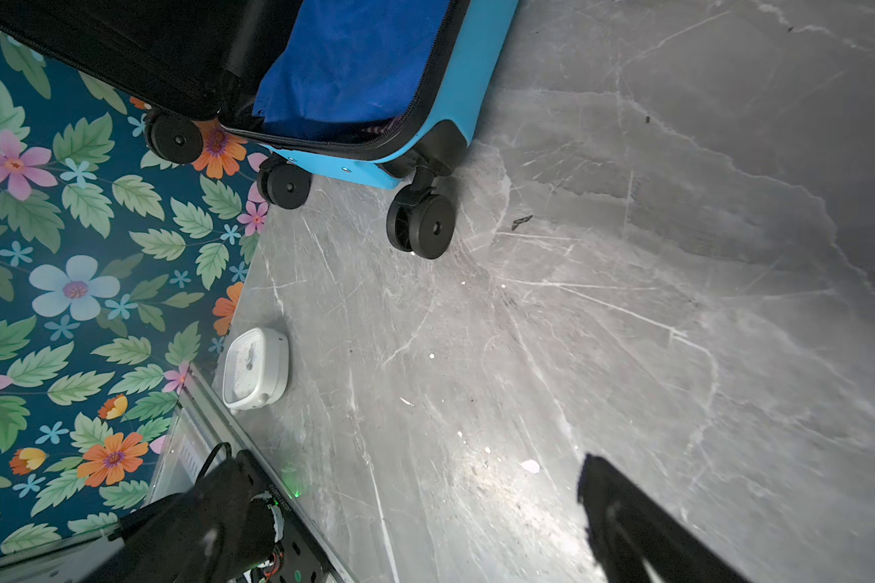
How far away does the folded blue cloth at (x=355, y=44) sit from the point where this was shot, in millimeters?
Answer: 388 mm.
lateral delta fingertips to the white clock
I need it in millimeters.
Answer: Left 191 mm.
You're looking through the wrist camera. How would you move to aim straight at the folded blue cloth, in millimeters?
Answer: Left 58 mm, then up 137 mm.
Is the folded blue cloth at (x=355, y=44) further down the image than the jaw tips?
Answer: No.
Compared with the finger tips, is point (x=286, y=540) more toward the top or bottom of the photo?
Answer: Bottom.
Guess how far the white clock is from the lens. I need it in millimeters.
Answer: 425 mm.
